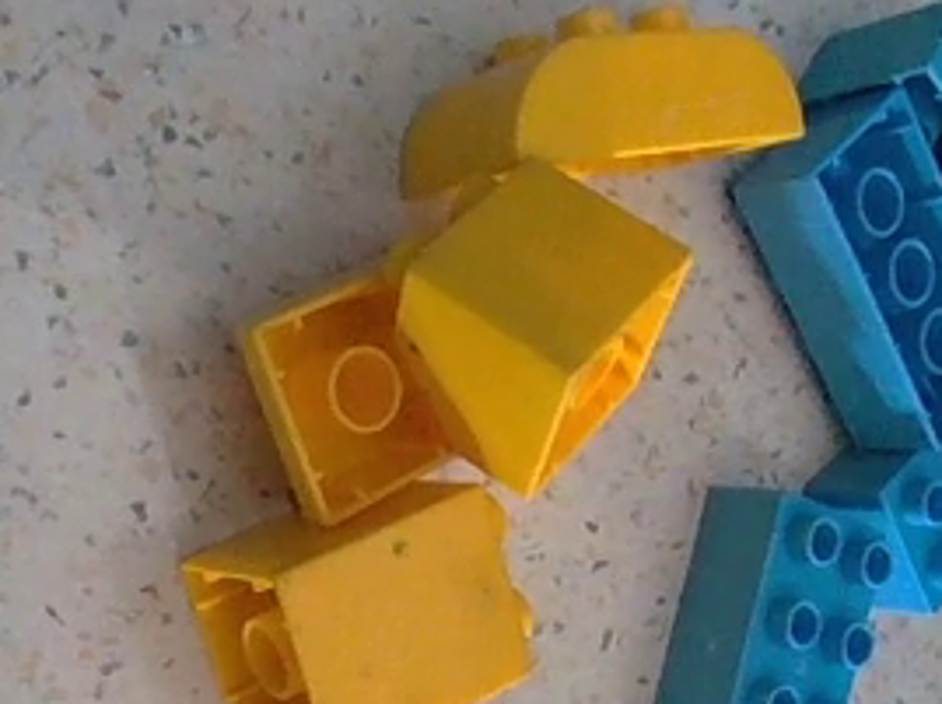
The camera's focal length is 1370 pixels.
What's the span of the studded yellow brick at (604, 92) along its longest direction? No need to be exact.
About 6 cm, I think.

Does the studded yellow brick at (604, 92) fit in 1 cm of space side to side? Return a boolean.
false

